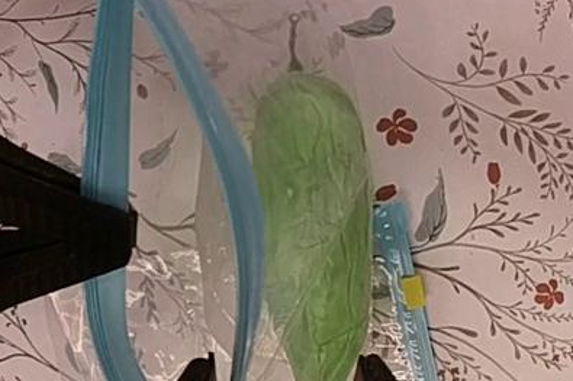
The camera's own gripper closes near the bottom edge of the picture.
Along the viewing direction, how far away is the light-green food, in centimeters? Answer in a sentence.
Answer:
That's 16.9cm.
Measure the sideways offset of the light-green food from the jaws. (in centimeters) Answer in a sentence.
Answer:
That's 1.6cm to the right.
